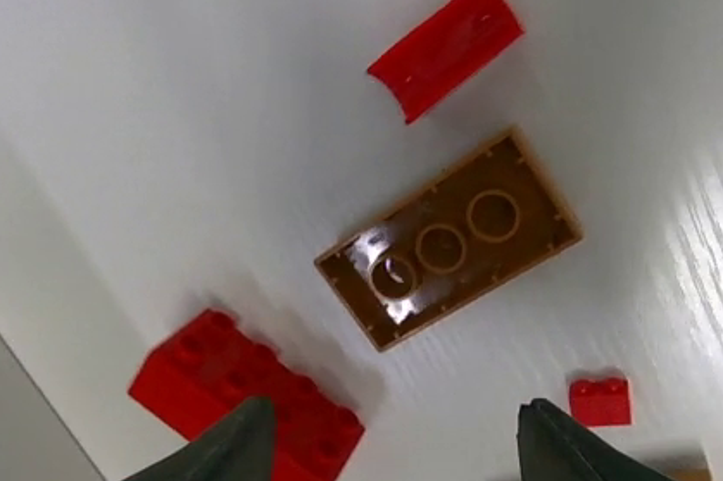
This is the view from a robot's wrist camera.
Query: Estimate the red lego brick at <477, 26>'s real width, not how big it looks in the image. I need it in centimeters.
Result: 1.5 cm
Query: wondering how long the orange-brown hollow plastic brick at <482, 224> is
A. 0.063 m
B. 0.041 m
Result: A
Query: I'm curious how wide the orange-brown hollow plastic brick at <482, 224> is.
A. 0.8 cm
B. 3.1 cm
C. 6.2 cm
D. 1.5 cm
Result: B
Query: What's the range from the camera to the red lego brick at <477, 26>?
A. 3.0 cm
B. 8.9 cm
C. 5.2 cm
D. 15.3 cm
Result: D
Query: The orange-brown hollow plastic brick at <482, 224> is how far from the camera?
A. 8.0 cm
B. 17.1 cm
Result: B
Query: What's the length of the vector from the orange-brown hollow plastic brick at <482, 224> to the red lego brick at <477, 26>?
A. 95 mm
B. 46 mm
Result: B
